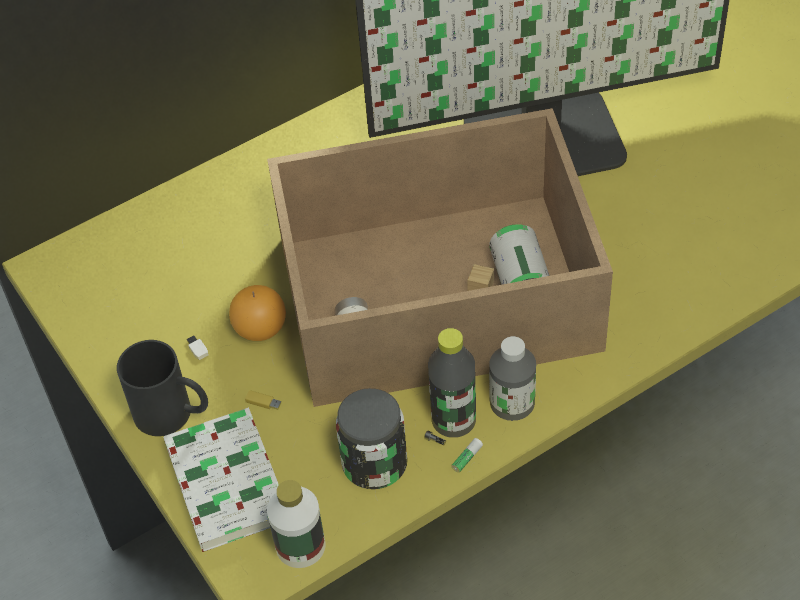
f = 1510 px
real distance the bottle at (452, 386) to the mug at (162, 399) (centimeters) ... 37
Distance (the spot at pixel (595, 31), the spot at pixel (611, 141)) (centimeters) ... 20
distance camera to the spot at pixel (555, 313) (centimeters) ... 194
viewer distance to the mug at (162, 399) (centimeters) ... 192
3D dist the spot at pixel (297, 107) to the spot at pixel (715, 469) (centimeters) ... 114
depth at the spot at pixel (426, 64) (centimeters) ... 210
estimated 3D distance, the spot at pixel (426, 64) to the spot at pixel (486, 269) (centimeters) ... 30
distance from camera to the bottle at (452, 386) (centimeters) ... 187
